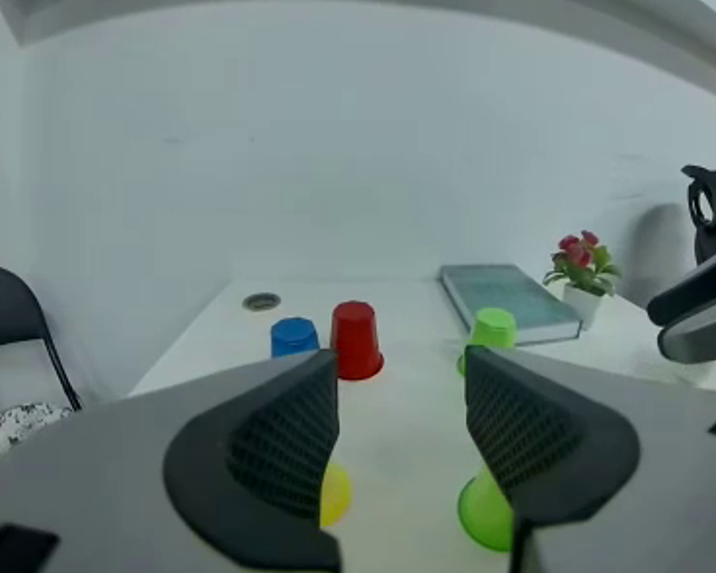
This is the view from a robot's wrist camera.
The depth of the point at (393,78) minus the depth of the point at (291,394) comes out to 36 centimeters.
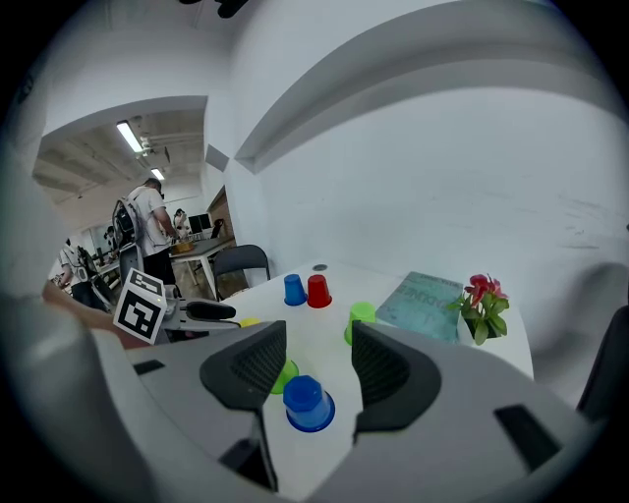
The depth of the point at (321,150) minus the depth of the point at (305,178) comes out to -13 centimeters.
